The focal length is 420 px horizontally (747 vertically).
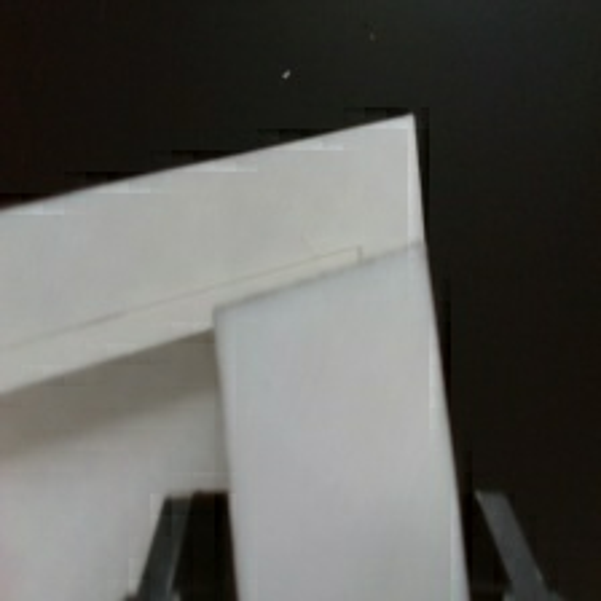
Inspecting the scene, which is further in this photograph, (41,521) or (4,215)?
(41,521)

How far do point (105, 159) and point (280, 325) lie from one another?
80 mm

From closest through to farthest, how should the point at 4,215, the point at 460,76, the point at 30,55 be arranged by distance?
the point at 4,215 → the point at 30,55 → the point at 460,76

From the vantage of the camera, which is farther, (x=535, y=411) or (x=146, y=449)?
(x=535, y=411)

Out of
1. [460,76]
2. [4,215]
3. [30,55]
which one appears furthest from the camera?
[460,76]

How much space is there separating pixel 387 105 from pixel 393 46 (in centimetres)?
1.2

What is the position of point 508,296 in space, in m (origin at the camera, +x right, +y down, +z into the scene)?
(0.078, 0.000, 0.163)

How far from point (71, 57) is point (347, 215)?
0.312 feet

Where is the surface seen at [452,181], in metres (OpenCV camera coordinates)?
(0.055, -0.024, 0.159)

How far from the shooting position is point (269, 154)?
121 mm

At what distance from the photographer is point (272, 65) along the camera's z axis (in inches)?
5.84

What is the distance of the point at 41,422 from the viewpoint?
0.455 feet

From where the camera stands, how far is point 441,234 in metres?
0.159

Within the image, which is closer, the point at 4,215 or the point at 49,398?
the point at 4,215

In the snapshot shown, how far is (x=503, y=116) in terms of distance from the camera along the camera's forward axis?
0.528 feet

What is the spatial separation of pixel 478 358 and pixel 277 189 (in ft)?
0.297

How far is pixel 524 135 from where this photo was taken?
162 mm

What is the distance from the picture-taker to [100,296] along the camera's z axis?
4.54 inches

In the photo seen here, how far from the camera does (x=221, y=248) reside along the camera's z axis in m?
0.120

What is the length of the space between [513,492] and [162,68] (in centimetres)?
15.8

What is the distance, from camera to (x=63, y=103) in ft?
0.456

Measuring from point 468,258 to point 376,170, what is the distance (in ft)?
0.181

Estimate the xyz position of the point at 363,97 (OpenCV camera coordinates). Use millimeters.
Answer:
(21, -40, 153)
